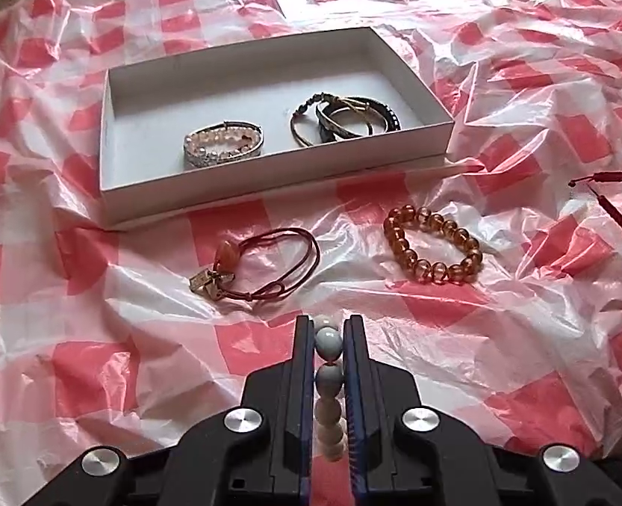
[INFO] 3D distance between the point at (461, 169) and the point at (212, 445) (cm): 34.0
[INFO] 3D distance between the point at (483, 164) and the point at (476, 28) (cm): 25.9
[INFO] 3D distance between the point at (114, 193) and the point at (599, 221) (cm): 36.2
